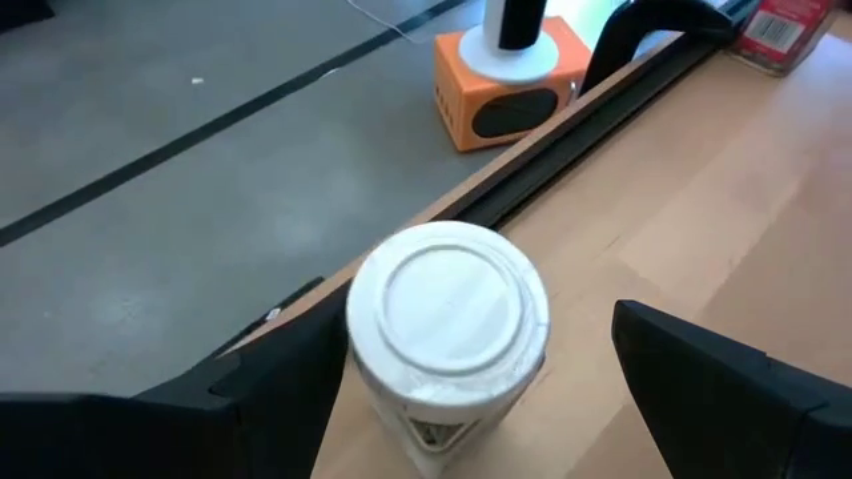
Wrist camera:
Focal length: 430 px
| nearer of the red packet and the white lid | white lid |
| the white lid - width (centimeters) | 4.3 |
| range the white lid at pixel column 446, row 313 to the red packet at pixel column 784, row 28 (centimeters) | 34.6 |
